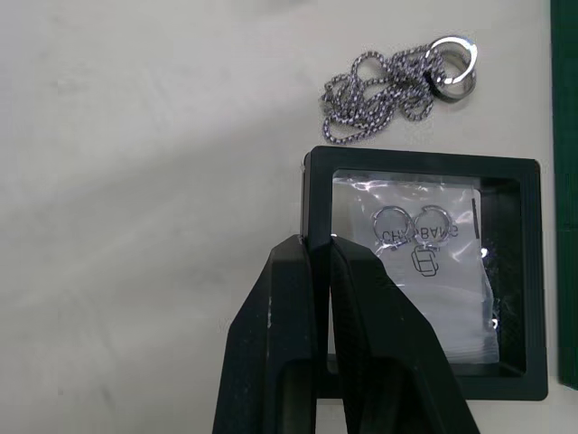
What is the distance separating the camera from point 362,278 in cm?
7.2

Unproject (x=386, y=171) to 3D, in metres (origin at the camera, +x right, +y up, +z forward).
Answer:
(0.029, 0.013, 0.102)

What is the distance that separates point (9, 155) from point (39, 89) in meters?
0.028

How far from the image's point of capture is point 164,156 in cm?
13.3

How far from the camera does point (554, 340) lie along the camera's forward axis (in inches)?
4.68

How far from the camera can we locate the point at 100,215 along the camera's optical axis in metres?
0.129

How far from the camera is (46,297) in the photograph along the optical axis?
124 millimetres

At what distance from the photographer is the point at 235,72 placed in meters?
0.139

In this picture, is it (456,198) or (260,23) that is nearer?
(456,198)

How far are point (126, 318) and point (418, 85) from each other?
0.139 metres

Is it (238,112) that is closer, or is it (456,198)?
(456,198)

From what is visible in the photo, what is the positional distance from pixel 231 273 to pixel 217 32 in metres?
0.096

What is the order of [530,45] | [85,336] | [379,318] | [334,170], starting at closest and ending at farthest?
1. [379,318]
2. [334,170]
3. [85,336]
4. [530,45]

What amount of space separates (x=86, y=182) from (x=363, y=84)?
0.112 meters

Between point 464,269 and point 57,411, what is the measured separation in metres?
0.142

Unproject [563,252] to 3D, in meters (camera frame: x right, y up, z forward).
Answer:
(0.099, -0.013, 0.125)

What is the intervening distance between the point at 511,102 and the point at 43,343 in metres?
0.199

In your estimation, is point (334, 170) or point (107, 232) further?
point (107, 232)

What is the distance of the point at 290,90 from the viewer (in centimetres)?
14.0

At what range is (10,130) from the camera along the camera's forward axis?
13.1cm

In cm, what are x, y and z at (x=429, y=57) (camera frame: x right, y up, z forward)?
(5.7, 6.4, 14.1)

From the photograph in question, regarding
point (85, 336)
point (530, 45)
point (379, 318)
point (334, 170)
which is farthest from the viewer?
point (530, 45)

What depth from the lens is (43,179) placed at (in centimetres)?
12.9
